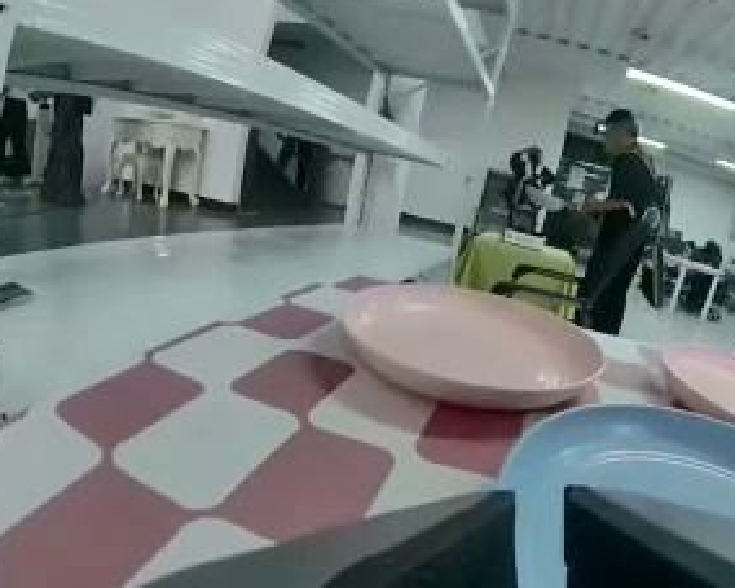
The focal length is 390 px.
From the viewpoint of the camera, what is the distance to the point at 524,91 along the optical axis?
471.1cm

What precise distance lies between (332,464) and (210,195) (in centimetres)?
408.9

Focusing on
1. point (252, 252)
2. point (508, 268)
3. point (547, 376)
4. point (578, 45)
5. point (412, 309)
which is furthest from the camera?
point (578, 45)

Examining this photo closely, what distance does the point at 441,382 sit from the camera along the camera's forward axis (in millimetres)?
253

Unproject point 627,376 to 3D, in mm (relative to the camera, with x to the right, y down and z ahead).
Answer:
(267, 91, 341)

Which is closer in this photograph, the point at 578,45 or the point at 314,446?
the point at 314,446

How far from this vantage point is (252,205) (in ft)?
14.479

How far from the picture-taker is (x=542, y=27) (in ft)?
11.049

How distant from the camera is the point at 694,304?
13.359ft

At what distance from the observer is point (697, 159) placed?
3.963m

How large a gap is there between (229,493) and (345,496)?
0.185ft

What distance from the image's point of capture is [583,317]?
1.162 m

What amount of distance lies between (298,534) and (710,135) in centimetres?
616.4

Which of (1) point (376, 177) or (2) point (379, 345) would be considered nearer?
(2) point (379, 345)

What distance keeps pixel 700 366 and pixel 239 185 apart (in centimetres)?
395.2

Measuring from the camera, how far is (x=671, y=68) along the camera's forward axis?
2.935 meters

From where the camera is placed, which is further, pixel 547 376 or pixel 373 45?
pixel 373 45

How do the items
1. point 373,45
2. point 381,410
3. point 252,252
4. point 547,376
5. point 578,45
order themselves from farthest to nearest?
point 578,45
point 373,45
point 252,252
point 547,376
point 381,410

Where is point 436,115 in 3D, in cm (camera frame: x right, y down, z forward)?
(83.4, -253.9, 530.3)

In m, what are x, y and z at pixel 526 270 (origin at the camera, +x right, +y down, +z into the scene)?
(0.710, -0.113, 1.677)

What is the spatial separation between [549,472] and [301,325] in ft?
0.899

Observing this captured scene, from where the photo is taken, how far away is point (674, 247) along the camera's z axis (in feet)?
13.934

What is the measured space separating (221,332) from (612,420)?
1.061 ft
